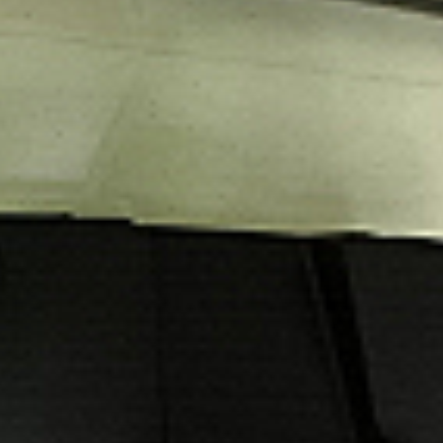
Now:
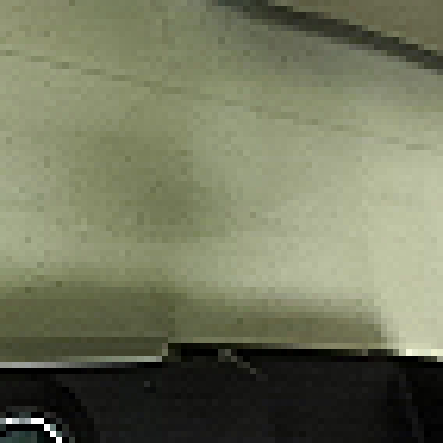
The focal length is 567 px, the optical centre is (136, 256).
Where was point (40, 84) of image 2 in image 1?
[25, 54]
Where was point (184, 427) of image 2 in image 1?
[72, 260]
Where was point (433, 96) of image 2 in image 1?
[414, 32]
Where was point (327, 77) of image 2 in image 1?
[296, 25]
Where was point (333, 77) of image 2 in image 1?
[303, 24]
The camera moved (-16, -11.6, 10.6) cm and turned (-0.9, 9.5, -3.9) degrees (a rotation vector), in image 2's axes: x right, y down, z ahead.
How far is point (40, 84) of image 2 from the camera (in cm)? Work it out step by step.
Match in image 1: (25, 54)
Lens distortion: small
Corrected for the turn = (25, 54) rotated by (0.9, -9.5, 3.9) degrees = (-62, 23)
Disparity in x = -62 - 40 = -102 px
Pixels from centre = -62 - 136 = -198 px
Depth = (focal length * move right - pixels from centre * move ahead) / disparity = (567 * (-16) - (-198) * 10.6) / (-102) = (-9072 - (-2098.8)) / (-102) = -6973.2 / (-102) = 68.4 cm
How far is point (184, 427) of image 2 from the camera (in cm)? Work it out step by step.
Match in image 1: (72, 260)
Lens distortion: small
Corrected for the turn = (72, 260) rotated by (0.9, -9.5, 3.9) degrees = (-26, 243)
Disparity in x = -26 - 184 = -210 px
Pixels from centre = -26 - 136 = -162 px
Depth = (focal length * move right - pixels from centre * move ahead) / disparity = (567 * (-16) - (-162) * 10.6) / (-210) = (-9072 - (-1717.2)) / (-210) = -7354.8 / (-210) = 35.0 cm
